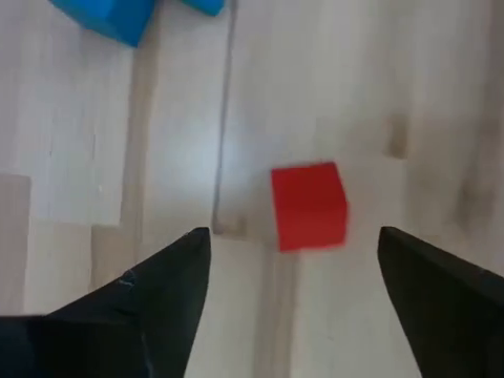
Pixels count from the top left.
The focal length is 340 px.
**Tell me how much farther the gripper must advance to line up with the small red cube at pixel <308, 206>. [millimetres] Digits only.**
41

